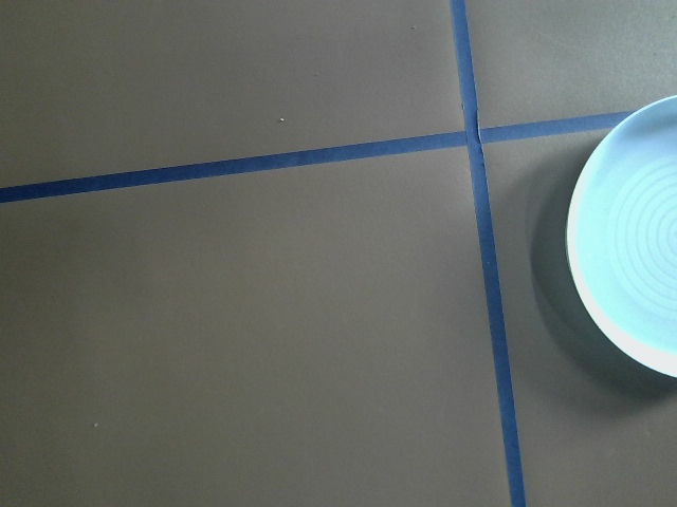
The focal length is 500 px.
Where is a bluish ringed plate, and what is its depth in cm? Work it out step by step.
Pixel: (635, 243)
Edges: (620, 123), (620, 350)
Apparent span = 350 - 123 = 227 px
True span: about 14.9 cm
Depth = focal length * true span / apparent span = 500 * 14.9 / 227 = 32.8 cm
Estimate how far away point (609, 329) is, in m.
0.33
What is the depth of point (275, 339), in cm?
34.3
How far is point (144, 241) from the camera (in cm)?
34.5
